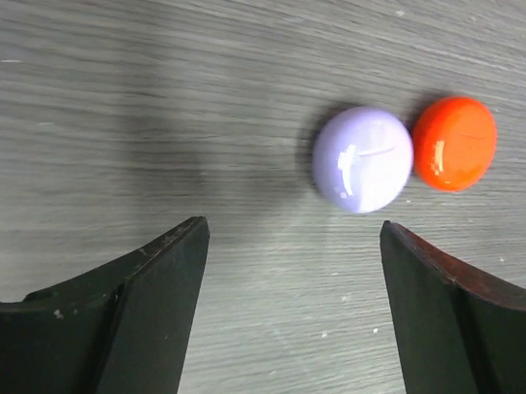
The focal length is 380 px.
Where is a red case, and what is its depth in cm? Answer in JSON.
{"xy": [455, 142], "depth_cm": 18.5}
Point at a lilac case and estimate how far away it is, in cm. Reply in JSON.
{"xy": [363, 159], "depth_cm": 16.5}
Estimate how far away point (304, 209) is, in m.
0.182
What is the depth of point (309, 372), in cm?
20.6
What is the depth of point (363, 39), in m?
0.176
